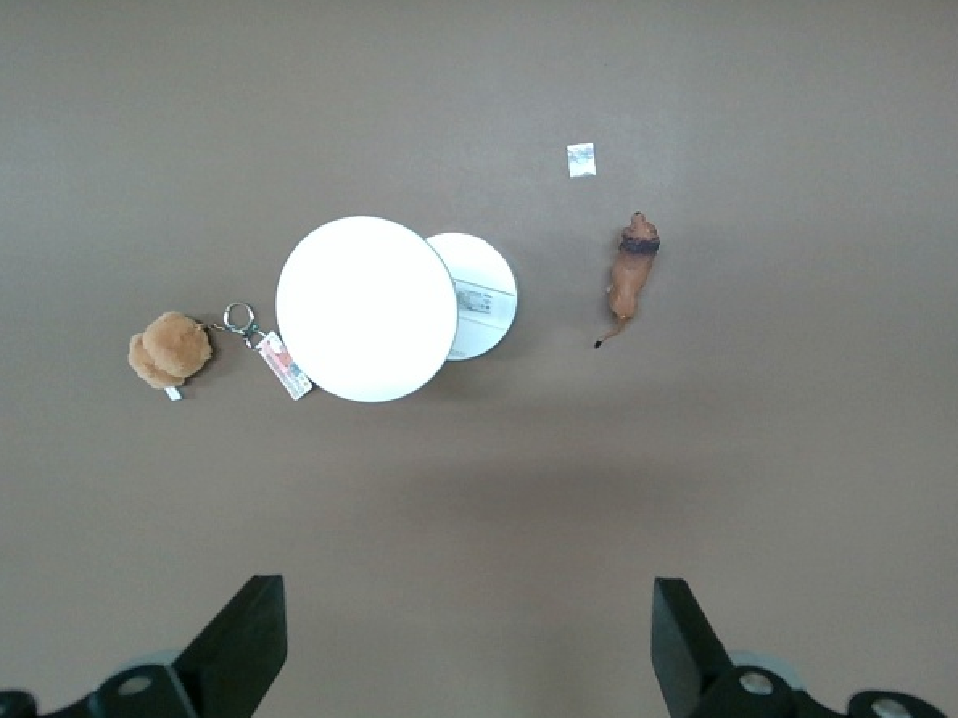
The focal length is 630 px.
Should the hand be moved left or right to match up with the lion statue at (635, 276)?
right
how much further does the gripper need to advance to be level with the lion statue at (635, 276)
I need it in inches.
15.4
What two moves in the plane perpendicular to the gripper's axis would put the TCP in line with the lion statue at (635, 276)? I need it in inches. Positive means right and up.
(4.6, 3.9)
